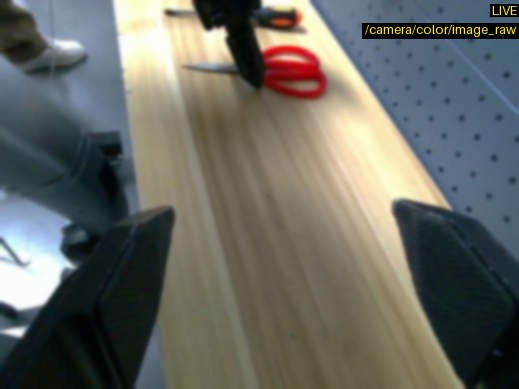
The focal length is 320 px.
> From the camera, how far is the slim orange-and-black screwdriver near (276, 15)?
42.8 cm
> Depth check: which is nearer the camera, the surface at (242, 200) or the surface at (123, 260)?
The surface at (123, 260)
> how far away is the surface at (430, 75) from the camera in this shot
33.4 cm
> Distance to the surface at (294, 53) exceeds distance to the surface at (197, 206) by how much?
14.4 cm
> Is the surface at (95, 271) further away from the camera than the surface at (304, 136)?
No
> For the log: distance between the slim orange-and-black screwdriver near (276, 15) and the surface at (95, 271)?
45.0 cm
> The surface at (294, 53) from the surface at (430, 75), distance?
16.5 cm
